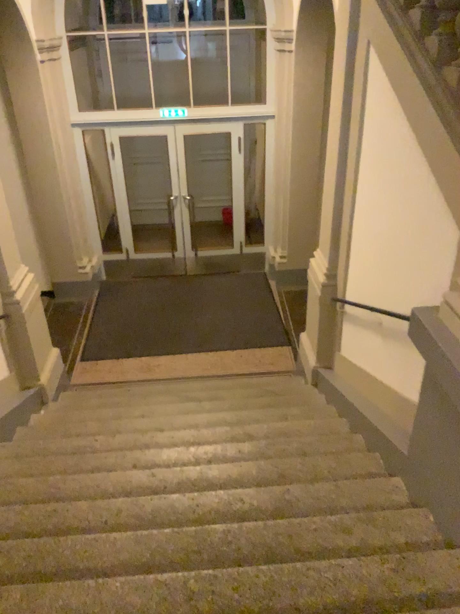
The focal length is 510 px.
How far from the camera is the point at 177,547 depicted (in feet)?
7.71

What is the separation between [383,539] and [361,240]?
214cm

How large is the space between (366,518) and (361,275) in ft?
6.10

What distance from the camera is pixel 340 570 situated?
2105mm

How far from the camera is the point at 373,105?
3.32 metres

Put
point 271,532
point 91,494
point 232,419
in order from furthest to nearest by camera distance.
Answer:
1. point 232,419
2. point 91,494
3. point 271,532

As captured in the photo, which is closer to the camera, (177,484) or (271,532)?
(271,532)

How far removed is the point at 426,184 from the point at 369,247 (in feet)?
3.25

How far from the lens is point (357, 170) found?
377 cm

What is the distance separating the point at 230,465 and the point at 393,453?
990 mm

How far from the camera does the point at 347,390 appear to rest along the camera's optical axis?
4.24 m

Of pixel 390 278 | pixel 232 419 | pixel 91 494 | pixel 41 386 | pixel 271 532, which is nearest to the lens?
pixel 271 532

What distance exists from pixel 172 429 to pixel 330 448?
124 cm

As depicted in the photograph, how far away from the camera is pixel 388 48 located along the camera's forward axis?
10.0 feet

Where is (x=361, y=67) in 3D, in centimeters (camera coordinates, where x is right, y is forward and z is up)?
(92, 353, 161)

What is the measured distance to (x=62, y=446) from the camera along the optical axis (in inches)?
144

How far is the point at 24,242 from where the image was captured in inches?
195

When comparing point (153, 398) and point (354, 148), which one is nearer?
point (354, 148)

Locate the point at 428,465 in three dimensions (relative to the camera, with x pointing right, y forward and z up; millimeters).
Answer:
(953, 2441, -786)

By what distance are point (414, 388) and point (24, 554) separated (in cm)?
227

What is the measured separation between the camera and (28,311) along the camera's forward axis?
4594 mm

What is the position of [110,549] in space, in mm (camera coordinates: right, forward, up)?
(-548, 2361, -1147)
